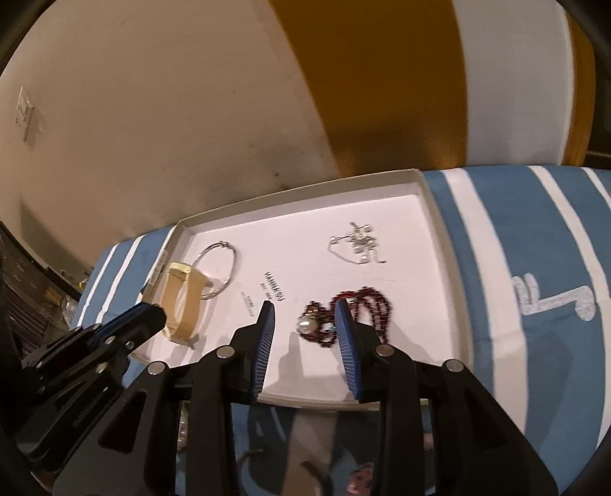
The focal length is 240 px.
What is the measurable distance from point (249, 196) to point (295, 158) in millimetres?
100

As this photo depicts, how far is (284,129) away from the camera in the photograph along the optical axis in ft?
0.819

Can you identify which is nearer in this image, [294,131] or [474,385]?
[474,385]

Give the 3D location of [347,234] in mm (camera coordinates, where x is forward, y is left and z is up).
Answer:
(208, -38, 12)

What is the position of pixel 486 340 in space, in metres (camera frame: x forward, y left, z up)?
(0.113, -0.121, -0.062)

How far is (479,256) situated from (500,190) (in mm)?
95

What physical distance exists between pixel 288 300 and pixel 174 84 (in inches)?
11.02

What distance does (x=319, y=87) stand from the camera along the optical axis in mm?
191

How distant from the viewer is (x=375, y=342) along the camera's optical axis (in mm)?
85

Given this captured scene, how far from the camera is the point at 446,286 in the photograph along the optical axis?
0.474 ft

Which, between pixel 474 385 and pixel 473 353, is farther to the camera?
pixel 473 353

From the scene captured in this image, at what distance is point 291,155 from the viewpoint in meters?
0.278

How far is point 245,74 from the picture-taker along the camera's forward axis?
195 mm

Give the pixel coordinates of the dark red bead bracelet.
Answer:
(354,309)

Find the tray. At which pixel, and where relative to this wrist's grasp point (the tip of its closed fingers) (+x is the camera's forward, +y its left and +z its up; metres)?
(427,200), offset (0.048, -0.104, 0.077)

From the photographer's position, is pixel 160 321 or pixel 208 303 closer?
pixel 160 321

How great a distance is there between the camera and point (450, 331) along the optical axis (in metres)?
0.128

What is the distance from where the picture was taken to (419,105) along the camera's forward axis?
0.184 metres

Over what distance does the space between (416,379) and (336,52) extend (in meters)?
0.239
